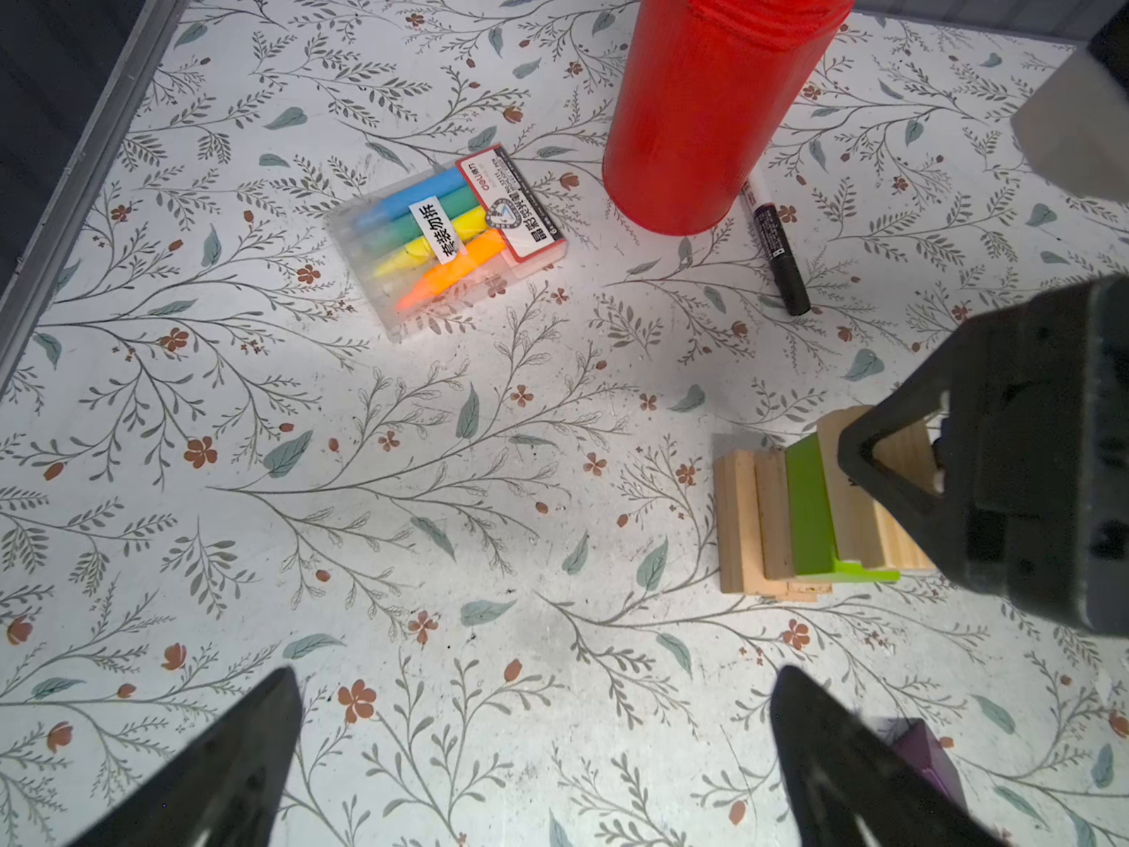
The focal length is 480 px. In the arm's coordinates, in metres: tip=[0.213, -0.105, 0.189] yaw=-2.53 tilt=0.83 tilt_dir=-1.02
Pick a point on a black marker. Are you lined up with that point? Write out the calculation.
Black marker: at (776, 248)
Going straight down, the gripper lands at: (509, 647)
Error right in the image ~ 0.189 m
Error up in the image ~ 0.247 m
Image right, in the arm's axes = (cos(yaw), sin(yaw)) = (cos(-2.53), sin(-2.53)) = (-0.819, -0.574)
Image up, in the arm's axes = (-sin(yaw), cos(yaw)) = (0.574, -0.819)
Move = error right * image right + error up * image up = 0.189 * (-0.819, -0.574) + 0.247 * (0.574, -0.819) = (-0.013, -0.311) m
Goal = tip + move = (0.213, -0.105) + (-0.013, -0.311) = (0.200, -0.416) m
Length of the move = sqrt((-0.013)**2 + (-0.311)**2) = 0.311 m
Lined up (within 0.02 m)? 0.311 >= 0.02, so no
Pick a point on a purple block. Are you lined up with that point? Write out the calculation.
Purple block: at (917, 745)
Going straight down, the gripper lands at: (509, 647)
Error right in the image ~ 0.216 m
Error up in the image ~ -0.047 m
Image right, in the arm's axes = (cos(yaw), sin(yaw)) = (cos(-2.53), sin(-2.53)) = (-0.819, -0.574)
Image up, in the arm's axes = (-sin(yaw), cos(yaw)) = (0.574, -0.819)
Move = error right * image right + error up * image up = 0.216 * (-0.819, -0.574) + (-0.047) * (0.574, -0.819) = (-0.204, -0.085) m
Goal = tip + move = (0.213, -0.105) + (-0.204, -0.085) = (0.009, -0.190) m
Length of the move = sqrt((-0.204)**2 + (-0.085)**2) = 0.221 m
Lined up (within 0.02 m)? 0.221 >= 0.02, so no
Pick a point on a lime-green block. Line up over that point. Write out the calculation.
Lime-green block: at (818, 566)
Going straight down, the gripper lands at: (509, 647)
Error right in the image ~ 0.134 m
Error up in the image ~ 0.033 m
Image right, in the arm's axes = (cos(yaw), sin(yaw)) = (cos(-2.53), sin(-2.53)) = (-0.819, -0.574)
Image up, in the arm's axes = (-sin(yaw), cos(yaw)) = (0.574, -0.819)
Move = error right * image right + error up * image up = 0.134 * (-0.819, -0.574) + 0.033 * (0.574, -0.819) = (-0.091, -0.104) m
Goal = tip + move = (0.213, -0.105) + (-0.091, -0.104) = (0.122, -0.209) m
Length of the move = sqrt((-0.091)**2 + (-0.104)**2) = 0.138 m
Already lined up (within 0.02 m)? 0.138 >= 0.02, so no
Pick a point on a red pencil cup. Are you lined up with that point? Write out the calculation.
Red pencil cup: at (720, 57)
Going straight down, the gripper lands at: (509, 647)
Error right in the image ~ 0.102 m
Error up in the image ~ 0.269 m
Image right, in the arm's axes = (cos(yaw), sin(yaw)) = (cos(-2.53), sin(-2.53)) = (-0.819, -0.574)
Image up, in the arm's axes = (-sin(yaw), cos(yaw)) = (0.574, -0.819)
Move = error right * image right + error up * image up = 0.102 * (-0.819, -0.574) + 0.269 * (0.574, -0.819) = (0.071, -0.279) m
Goal = tip + move = (0.213, -0.105) + (0.071, -0.279) = (0.284, -0.384) m
Length of the move = sqrt(0.071**2 + (-0.279)**2) = 0.288 m
Lined up (within 0.02 m)? 0.288 >= 0.02, so no
